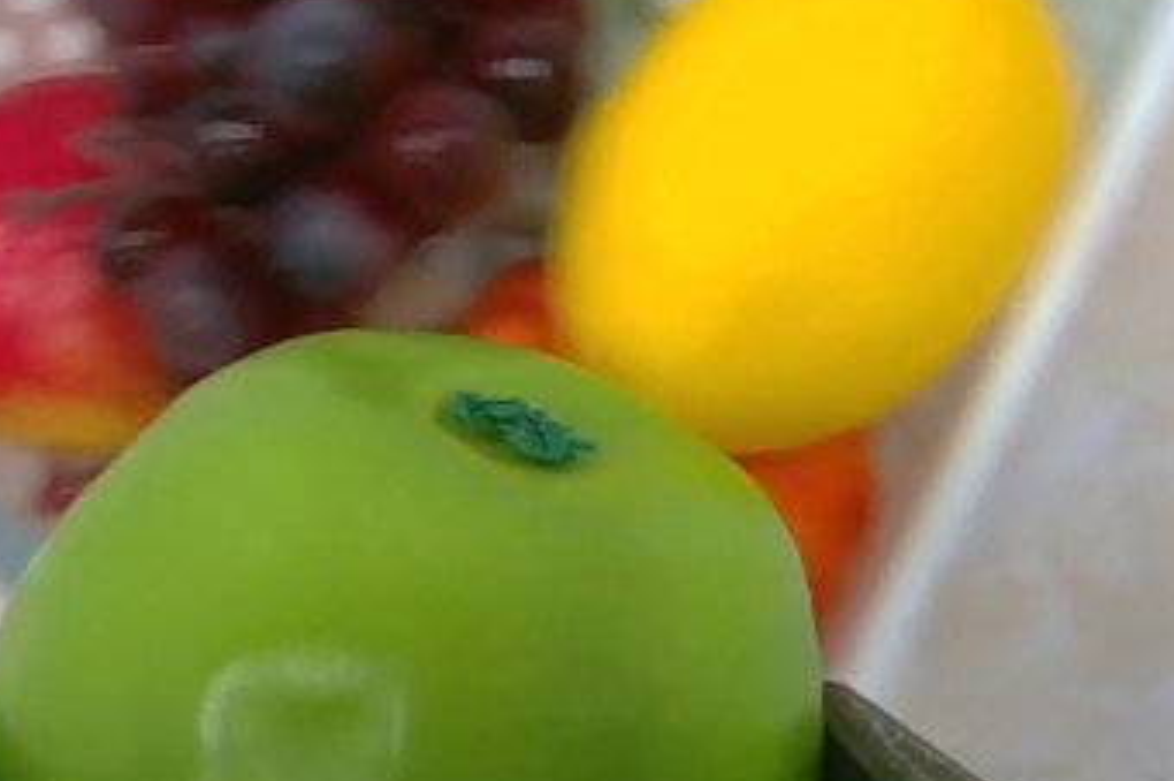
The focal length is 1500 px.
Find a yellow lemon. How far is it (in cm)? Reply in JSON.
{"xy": [823, 153], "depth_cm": 18.9}
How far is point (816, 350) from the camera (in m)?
0.197
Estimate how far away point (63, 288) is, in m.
0.254
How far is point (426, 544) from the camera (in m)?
0.115
